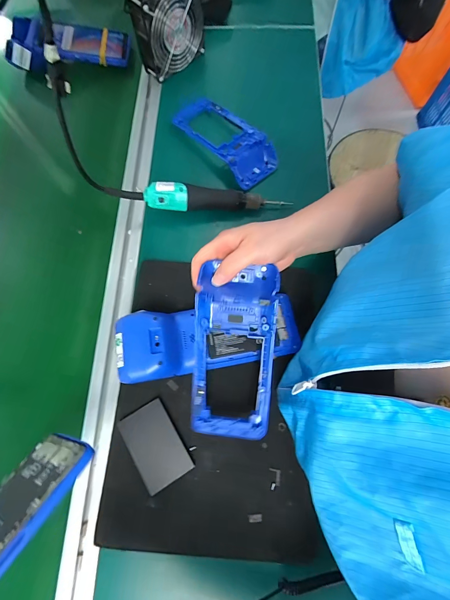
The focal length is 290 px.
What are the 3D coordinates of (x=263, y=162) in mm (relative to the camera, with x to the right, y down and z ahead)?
(63, -224, 468)

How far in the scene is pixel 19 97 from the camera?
74.3 centimetres

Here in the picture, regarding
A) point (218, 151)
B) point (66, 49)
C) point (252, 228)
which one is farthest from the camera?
point (66, 49)

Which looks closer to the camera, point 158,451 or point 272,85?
point 158,451

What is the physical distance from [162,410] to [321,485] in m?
0.200

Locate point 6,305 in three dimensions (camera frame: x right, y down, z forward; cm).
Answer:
(-53.1, 1.4, 70.0)

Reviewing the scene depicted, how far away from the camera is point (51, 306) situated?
0.789 metres

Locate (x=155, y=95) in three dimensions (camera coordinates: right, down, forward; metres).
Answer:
(-0.128, -0.374, 0.527)

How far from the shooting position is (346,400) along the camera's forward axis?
0.221m

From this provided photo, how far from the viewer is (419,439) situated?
0.192 m

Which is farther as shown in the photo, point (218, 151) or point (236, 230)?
point (218, 151)

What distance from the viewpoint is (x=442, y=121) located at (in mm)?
1256

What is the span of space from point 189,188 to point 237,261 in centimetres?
19.3

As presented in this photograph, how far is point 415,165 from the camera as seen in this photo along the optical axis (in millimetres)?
315

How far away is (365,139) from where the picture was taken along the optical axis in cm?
80.6

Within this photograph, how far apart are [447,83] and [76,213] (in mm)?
1652

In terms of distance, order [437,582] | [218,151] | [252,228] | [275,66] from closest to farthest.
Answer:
1. [437,582]
2. [252,228]
3. [218,151]
4. [275,66]

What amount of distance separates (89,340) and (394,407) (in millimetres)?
819

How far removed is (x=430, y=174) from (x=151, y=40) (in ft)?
1.550

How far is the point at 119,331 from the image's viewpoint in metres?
0.346

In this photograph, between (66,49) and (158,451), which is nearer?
(158,451)

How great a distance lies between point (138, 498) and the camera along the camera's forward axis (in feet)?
1.101

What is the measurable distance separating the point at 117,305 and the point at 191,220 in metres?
0.174
